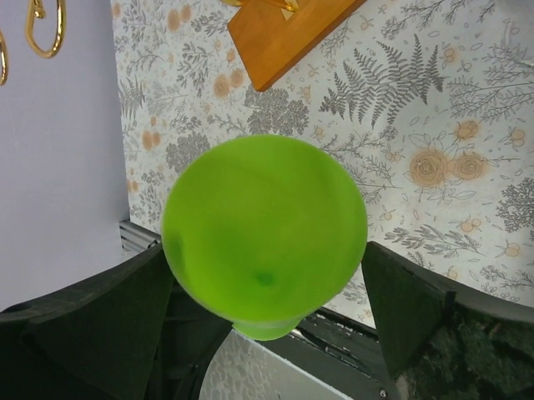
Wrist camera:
Measured from the camera, the flowery table cloth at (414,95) is three hundred seventy-three millimetres away.
Horizontally, the flowery table cloth is offset from the gripper to the right.
